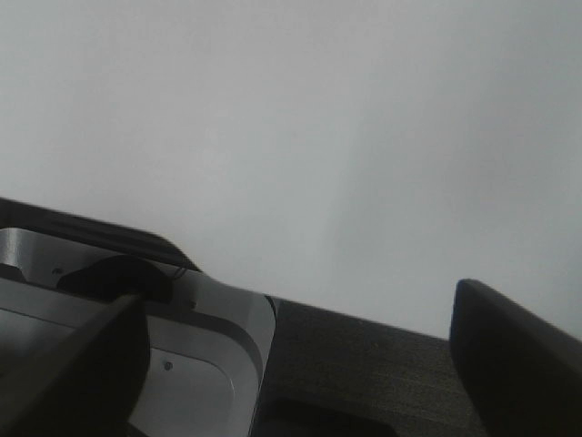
What is the distance between the camera and the surface at (90, 102) in mm?
304
What's the length of the vector from the surface at (90, 102) to the surface at (98, 17) in mm?
54
From the camera, how far is the surface at (168, 212) in mm?
310
Depth reading at the surface at (547, 188) in mm?
291
Quick one: the surface at (561, 21) nearer the lens than the surface at (51, 408)?
nope
i need the depth for the surface at (123, 34)
In mm, please.
298
Please estimate how far the surface at (123, 34) lies from the surface at (561, 21). In mm, please.
274
